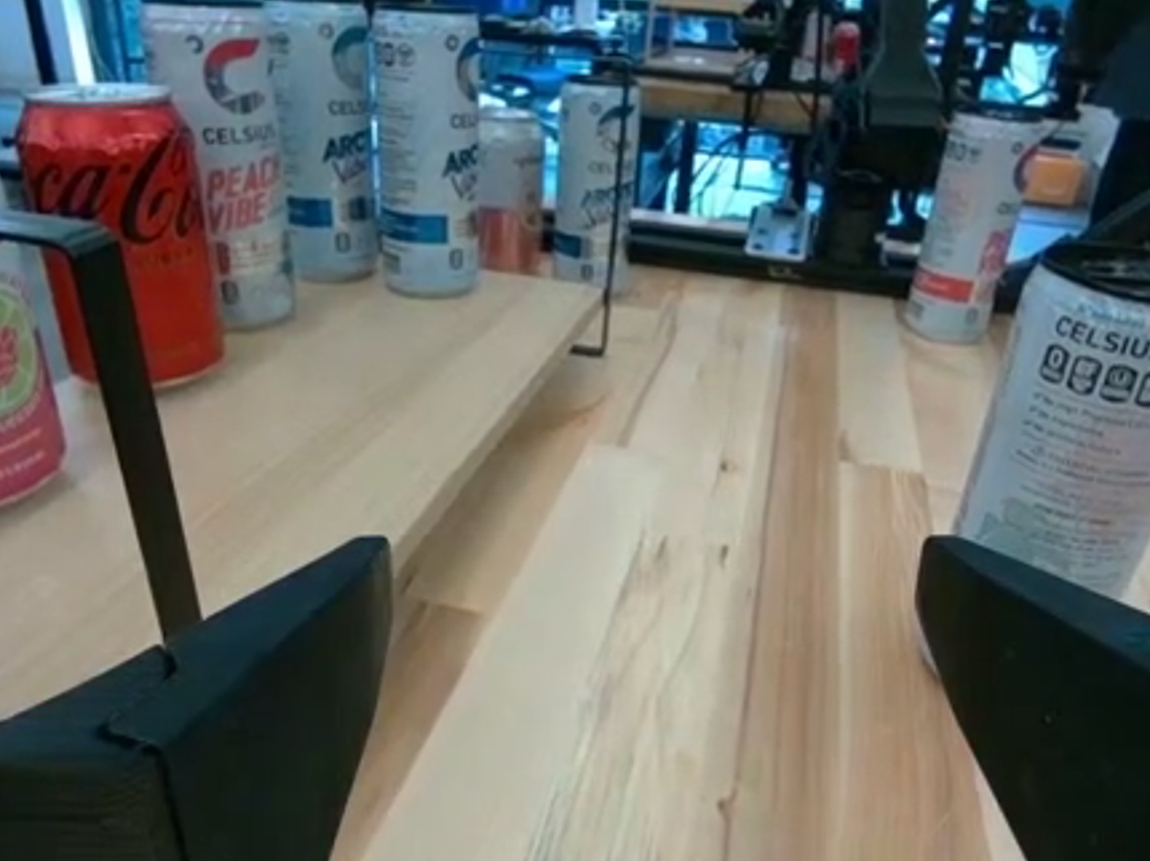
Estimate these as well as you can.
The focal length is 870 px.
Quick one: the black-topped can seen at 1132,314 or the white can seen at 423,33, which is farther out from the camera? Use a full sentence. When the white can seen at 423,33 and the black-topped can seen at 1132,314 are compared by camera distance, the farther is the white can.
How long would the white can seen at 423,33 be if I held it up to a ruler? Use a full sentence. Lengthwise, the white can seen at 423,33 comes in at around 15.3 cm.
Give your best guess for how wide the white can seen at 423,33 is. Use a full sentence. To fit around the white can seen at 423,33, the fingers should spread 5.2 cm.
